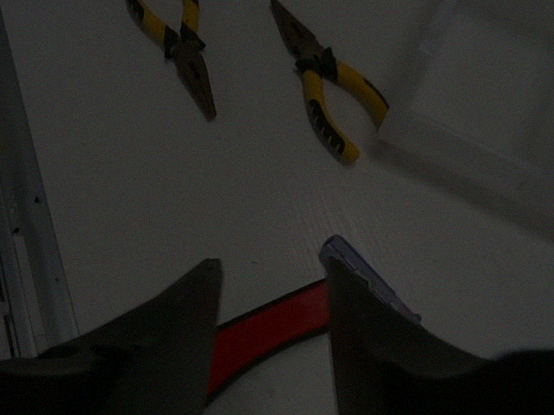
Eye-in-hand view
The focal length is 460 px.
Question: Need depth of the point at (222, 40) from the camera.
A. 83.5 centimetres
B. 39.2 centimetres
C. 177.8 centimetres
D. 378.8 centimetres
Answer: B. 39.2 centimetres

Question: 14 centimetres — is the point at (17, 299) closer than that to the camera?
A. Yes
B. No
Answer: B. No

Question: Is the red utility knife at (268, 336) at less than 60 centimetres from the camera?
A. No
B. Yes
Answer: B. Yes

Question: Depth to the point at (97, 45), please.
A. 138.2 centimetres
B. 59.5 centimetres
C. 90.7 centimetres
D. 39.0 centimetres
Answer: D. 39.0 centimetres

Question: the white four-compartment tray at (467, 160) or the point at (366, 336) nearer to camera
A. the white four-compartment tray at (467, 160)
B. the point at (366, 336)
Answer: B. the point at (366, 336)

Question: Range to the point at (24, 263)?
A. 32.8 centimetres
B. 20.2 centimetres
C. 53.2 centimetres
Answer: A. 32.8 centimetres

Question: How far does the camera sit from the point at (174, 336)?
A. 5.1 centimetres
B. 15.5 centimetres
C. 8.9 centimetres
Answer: C. 8.9 centimetres

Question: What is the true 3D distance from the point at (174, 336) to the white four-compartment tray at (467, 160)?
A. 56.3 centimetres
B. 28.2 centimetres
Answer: B. 28.2 centimetres

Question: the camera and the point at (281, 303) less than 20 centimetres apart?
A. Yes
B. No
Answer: B. No

